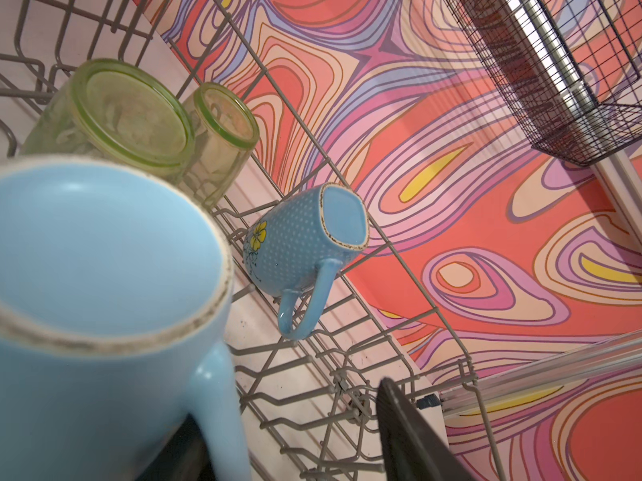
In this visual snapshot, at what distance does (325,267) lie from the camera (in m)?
0.196

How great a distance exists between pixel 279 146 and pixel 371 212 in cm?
23.4

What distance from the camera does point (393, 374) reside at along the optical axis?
52.0 cm

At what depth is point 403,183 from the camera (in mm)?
550

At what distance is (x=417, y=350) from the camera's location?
67.2 cm

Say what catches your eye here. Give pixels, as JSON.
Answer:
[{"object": "plain blue mug", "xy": [74, 333]}]

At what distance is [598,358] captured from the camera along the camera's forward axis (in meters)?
0.567

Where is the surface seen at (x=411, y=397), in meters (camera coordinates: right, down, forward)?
(0.101, 0.166, 0.314)

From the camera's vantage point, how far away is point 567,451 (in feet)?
1.646

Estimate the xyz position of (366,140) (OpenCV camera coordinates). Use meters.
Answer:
(0.086, -0.183, 0.534)

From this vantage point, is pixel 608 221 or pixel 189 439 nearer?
pixel 189 439

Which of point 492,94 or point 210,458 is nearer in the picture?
point 210,458

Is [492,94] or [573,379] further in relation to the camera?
[573,379]

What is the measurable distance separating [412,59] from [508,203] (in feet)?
0.990

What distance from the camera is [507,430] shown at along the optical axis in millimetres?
581

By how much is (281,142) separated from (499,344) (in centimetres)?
63.0

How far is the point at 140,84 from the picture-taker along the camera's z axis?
0.488 ft

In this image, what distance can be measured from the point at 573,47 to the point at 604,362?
1.727 ft
